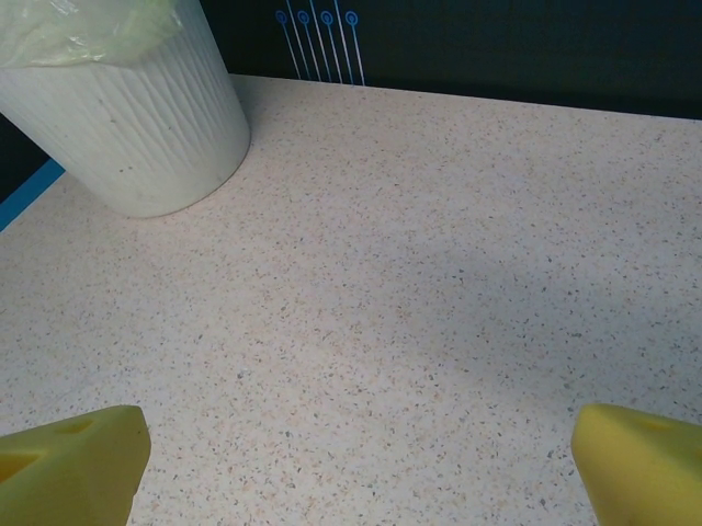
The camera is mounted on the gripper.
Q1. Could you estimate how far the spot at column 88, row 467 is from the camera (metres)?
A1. 0.073 metres

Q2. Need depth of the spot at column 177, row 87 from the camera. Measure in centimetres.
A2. 42.6 centimetres

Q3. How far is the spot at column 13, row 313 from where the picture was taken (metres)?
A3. 0.484 metres

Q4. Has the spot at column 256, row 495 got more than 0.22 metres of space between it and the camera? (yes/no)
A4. yes

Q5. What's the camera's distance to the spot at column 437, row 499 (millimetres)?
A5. 295 millimetres

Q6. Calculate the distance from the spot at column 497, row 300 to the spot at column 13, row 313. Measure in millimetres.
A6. 524 millimetres

